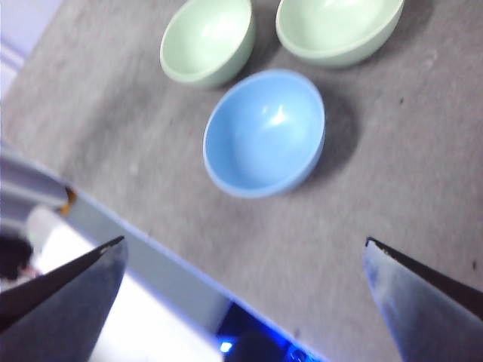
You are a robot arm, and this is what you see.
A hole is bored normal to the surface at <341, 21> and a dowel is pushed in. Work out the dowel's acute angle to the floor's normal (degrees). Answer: 10 degrees.
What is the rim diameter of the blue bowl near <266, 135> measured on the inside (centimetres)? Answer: 13.2 centimetres.
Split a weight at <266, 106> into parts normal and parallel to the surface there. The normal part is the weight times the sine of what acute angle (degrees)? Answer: 34 degrees.
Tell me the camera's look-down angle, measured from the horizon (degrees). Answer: 57 degrees.
